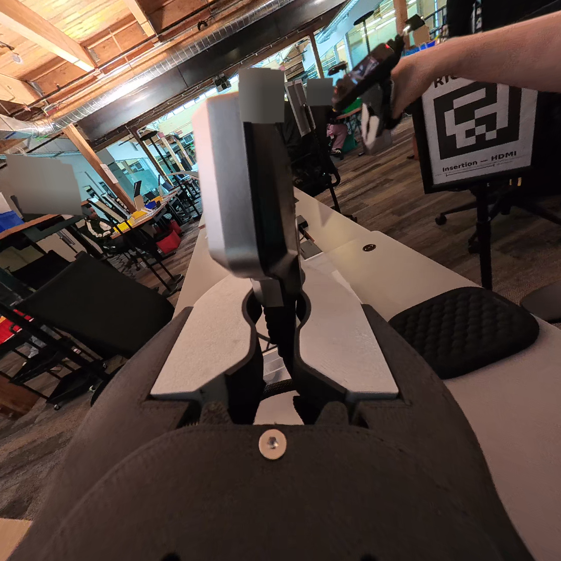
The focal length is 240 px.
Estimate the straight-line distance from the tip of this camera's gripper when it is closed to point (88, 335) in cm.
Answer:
82.6

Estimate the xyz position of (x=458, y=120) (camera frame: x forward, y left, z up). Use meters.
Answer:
(0.570, -0.431, 0.387)

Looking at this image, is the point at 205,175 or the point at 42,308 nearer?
the point at 205,175

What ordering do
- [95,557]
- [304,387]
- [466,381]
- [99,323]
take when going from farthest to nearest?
[99,323] > [466,381] > [304,387] > [95,557]

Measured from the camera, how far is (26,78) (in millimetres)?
4169

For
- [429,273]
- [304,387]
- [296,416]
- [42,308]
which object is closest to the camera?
[304,387]

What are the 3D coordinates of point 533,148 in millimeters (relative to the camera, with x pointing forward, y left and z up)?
(535, -575, 301)

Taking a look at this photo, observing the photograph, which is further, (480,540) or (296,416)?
(296,416)

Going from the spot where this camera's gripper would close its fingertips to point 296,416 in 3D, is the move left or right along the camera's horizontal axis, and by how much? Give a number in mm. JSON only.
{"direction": "right", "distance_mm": 25}

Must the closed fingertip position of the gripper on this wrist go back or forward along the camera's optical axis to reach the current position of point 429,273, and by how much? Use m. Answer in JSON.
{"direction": "forward", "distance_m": 0.332}

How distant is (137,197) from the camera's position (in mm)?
4025

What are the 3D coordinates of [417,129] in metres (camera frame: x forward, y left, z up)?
(0.623, -0.362, 0.399)

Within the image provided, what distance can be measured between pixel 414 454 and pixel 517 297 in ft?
4.910

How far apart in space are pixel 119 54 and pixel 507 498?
643.7cm

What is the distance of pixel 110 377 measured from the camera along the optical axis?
173.5cm

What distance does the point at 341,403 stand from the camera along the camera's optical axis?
2.40 inches

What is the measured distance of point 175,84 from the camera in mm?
4909

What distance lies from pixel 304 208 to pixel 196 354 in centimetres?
118.7

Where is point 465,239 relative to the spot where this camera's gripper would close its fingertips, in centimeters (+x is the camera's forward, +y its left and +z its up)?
(136.9, -118.7, 25.5)

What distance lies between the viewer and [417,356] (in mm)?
74

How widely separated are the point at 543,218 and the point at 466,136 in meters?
1.288

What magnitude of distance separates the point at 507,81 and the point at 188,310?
574 mm

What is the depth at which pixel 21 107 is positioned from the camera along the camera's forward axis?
165.77 inches

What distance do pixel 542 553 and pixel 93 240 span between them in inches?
189.36

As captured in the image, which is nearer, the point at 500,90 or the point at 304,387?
the point at 304,387

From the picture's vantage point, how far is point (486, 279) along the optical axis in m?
0.821

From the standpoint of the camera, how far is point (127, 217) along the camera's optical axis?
2569 mm
